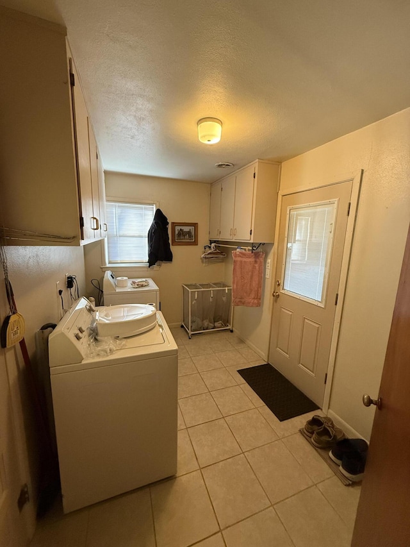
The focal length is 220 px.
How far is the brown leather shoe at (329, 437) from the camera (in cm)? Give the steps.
Edges: (314, 446), (338, 428)
True size parallel to the image plane ~ 23.8 cm
Apparent size = sqrt((338 - 314)**2 + (446 - 428)**2) = 30 px
Depth = focal length * true size / apparent size = 220 * 23.8 / 30 = 174.5 cm
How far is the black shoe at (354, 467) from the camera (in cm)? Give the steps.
Edges: (353, 452), (353, 483)
True size parallel to the image plane ~ 20.5 cm
Apparent size = 483 - 452 = 31 px
Depth = focal length * true size / apparent size = 220 * 20.5 / 31 = 145.5 cm
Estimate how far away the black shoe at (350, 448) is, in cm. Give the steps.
Edges: (329, 456), (366, 442)
True size parallel to the image plane ~ 28.6 cm
Apparent size = sqrt((366 - 329)**2 + (456 - 442)**2) = 40 px
Depth = focal length * true size / apparent size = 220 * 28.6 / 40 = 157.3 cm
